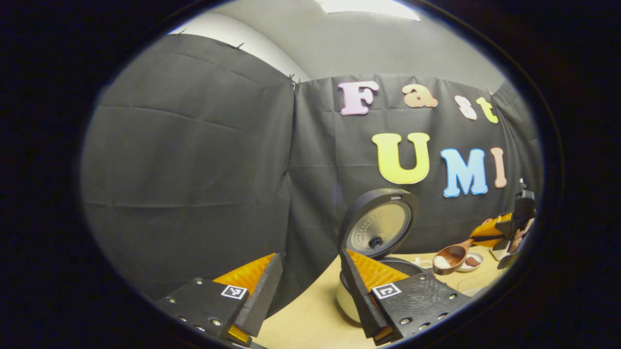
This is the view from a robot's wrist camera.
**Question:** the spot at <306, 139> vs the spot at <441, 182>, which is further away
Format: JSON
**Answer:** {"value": "spot at <306, 139>"}

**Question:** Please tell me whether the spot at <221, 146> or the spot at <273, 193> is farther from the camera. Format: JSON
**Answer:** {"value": "spot at <273, 193>"}

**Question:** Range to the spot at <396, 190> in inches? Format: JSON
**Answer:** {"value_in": 14.2}

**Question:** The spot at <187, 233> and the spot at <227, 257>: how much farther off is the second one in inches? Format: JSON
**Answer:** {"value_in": 5.1}

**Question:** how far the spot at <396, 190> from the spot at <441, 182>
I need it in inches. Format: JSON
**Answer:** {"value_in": 24.4}

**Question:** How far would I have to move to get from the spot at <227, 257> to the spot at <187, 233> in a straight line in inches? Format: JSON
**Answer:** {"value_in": 9.4}

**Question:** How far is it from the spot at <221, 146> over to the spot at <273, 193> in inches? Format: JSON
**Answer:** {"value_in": 16.7}

